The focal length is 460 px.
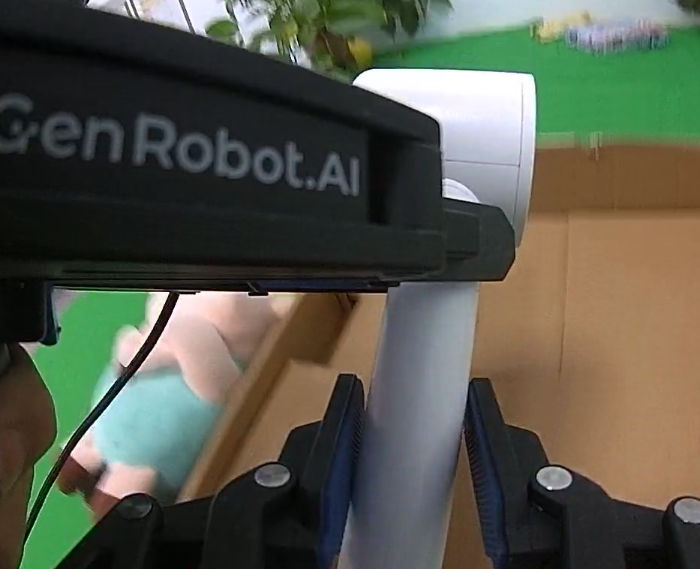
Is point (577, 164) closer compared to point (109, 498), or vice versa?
point (109, 498)

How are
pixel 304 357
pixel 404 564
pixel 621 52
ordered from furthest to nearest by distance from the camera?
pixel 621 52 → pixel 304 357 → pixel 404 564

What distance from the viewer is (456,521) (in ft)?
0.672

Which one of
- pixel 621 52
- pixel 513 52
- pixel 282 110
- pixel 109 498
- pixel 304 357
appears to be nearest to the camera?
pixel 282 110

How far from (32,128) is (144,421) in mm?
208

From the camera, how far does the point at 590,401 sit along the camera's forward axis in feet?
0.739

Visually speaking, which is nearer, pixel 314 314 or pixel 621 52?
pixel 314 314

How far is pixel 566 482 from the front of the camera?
7.1 cm

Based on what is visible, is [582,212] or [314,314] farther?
[582,212]

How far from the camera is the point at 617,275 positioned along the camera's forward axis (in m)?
0.280

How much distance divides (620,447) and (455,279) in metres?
0.173

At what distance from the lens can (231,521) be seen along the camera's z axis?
0.068m

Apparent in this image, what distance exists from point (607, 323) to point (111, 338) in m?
0.471

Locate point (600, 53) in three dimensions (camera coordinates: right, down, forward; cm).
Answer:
(43.6, -41.3, 65.2)

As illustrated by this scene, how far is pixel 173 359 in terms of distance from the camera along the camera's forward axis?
0.737ft

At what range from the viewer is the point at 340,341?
311 mm

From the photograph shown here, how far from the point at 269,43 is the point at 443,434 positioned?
100.2cm

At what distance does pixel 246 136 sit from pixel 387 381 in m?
0.072

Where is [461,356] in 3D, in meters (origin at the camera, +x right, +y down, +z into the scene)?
(0.026, 0.018, 0.107)

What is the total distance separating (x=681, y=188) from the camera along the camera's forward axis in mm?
278

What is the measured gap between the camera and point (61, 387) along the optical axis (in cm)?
41.6

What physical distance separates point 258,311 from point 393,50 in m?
0.954

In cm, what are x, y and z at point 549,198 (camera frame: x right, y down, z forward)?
(16.0, -6.9, 34.0)
